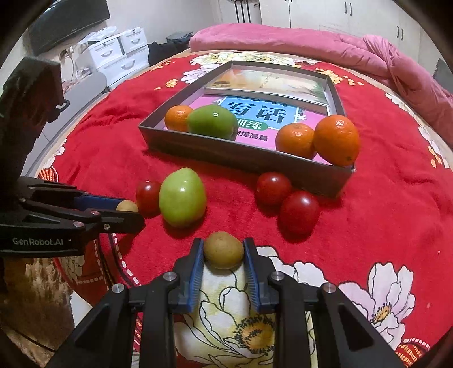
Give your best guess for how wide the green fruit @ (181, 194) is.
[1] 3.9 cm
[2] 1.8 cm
[1]
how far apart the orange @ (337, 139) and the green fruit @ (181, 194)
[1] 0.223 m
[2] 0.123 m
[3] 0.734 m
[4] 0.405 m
[2]
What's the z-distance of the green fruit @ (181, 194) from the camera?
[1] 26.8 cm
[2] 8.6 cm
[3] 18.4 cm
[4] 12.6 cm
[4]
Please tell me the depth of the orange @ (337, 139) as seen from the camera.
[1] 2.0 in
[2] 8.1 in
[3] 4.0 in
[3]
